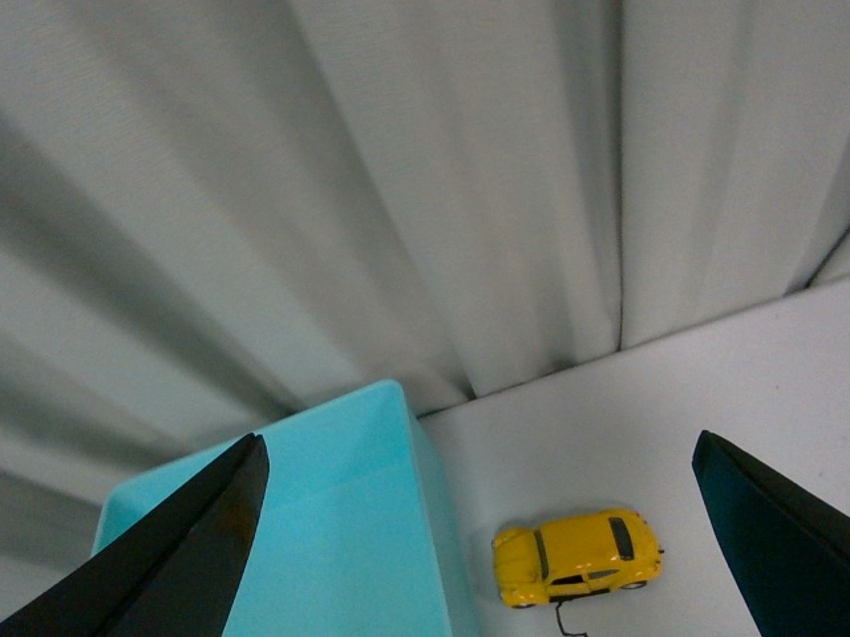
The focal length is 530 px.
| nearer to end effector the teal bin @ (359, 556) vs the glossy yellow beetle toy | the glossy yellow beetle toy |
